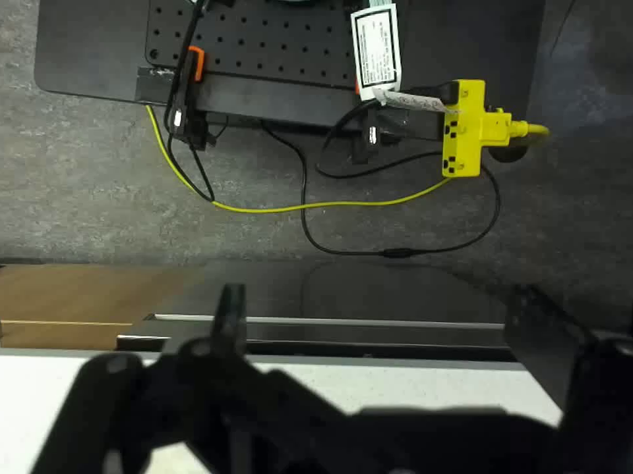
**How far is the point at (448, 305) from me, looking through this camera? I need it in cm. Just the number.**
81.6

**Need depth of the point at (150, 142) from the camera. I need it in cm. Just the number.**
138.9

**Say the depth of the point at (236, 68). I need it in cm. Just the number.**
53.8

